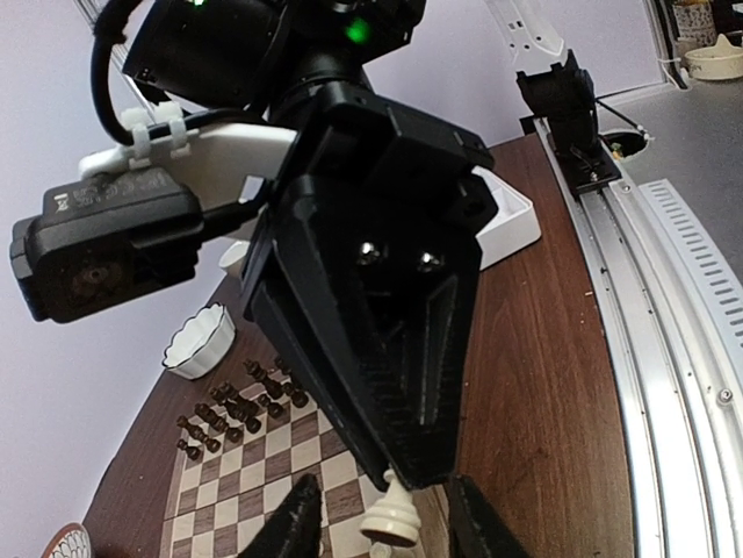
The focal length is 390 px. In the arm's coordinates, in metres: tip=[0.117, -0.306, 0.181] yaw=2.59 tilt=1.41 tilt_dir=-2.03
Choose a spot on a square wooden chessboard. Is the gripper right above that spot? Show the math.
Square wooden chessboard: at (223, 496)
Going straight down, the gripper lands at: (388, 494)
Gap right in the image ~ -0.244 m
Gap up in the image ~ 0.097 m
Image right, in the arm's axes = (cos(yaw), sin(yaw)) = (cos(2.59), sin(2.59)) = (-0.852, 0.524)
Image up, in the arm's axes = (-sin(yaw), cos(yaw)) = (-0.524, -0.852)
Move = gap right * image right + gap up * image up = -0.244 * (-0.852, 0.524) + 0.097 * (-0.524, -0.852) = (0.157, -0.210) m
Target = tip + move = (0.117, -0.306) + (0.157, -0.210) = (0.274, -0.516) m
Distance to move = sqrt(0.157**2 + (-0.210)**2) = 0.262 m
Lined up (within 0.02 m)? 0.262 >= 0.02, so no
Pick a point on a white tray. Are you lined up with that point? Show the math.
White tray: at (514, 229)
Going straight down, the gripper lands at: (388, 494)
Gap right in the image ~ 0.082 m
Gap up in the image ~ 0.311 m
Image right, in the arm's axes = (cos(yaw), sin(yaw)) = (cos(2.59), sin(2.59)) = (-0.852, 0.524)
Image up, in the arm's axes = (-sin(yaw), cos(yaw)) = (-0.524, -0.852)
Move = gap right * image right + gap up * image up = 0.082 * (-0.852, 0.524) + 0.311 * (-0.524, -0.852) = (-0.233, -0.222) m
Target = tip + move = (0.117, -0.306) + (-0.233, -0.222) = (-0.116, -0.528) m
Distance to move = sqrt((-0.233)**2 + (-0.222)**2) = 0.322 m
Lined up (within 0.02 m)? 0.322 >= 0.02, so no
